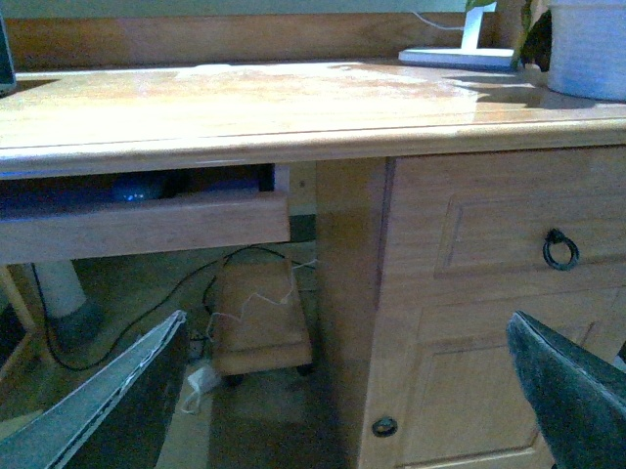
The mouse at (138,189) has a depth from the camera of 0.34 m.
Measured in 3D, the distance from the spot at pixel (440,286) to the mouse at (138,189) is 0.35 m.
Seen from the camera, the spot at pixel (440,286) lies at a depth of 0.47 m.
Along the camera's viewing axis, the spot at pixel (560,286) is 0.49 m out.
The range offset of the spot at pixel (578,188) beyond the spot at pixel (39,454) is 0.36 m.
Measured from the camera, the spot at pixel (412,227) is 0.41 m away.
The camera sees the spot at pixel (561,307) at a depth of 0.52 m.
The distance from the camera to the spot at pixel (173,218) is 0.35 m.
